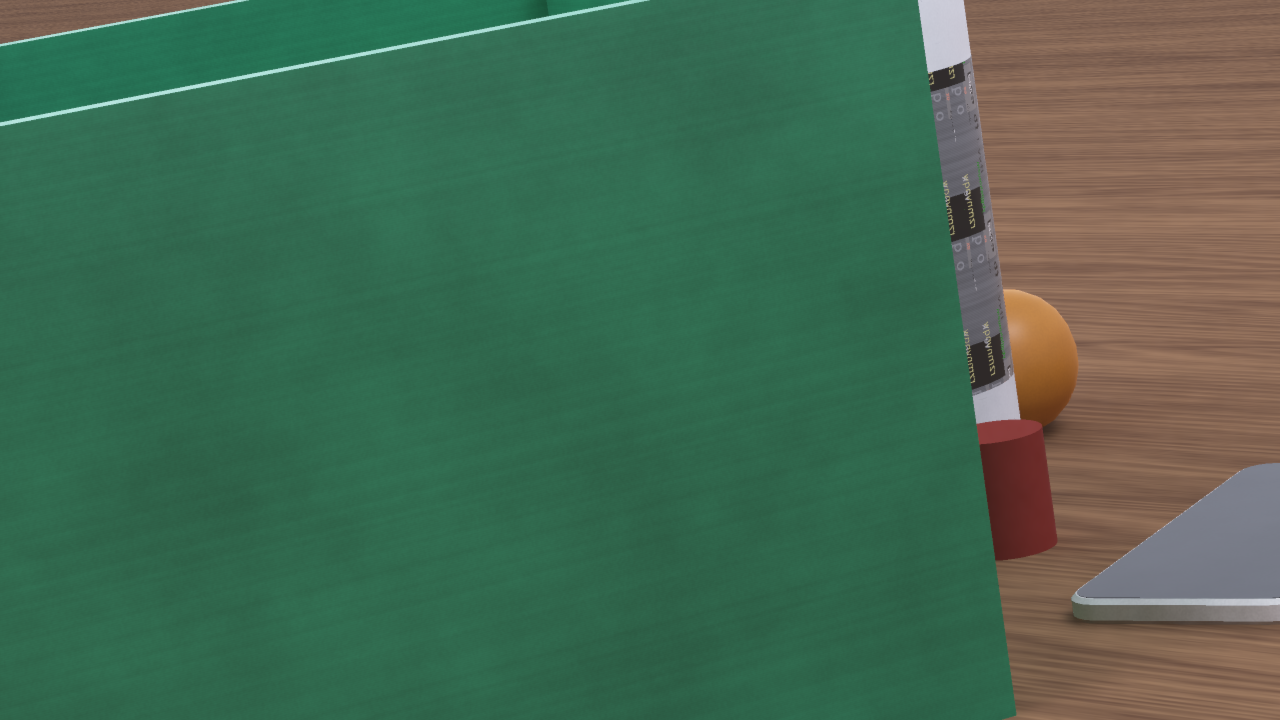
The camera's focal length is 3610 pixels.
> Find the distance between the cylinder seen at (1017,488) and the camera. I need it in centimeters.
119.4 cm.
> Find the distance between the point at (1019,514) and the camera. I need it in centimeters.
119.5 cm.
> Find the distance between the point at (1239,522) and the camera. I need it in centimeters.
116.8 cm.
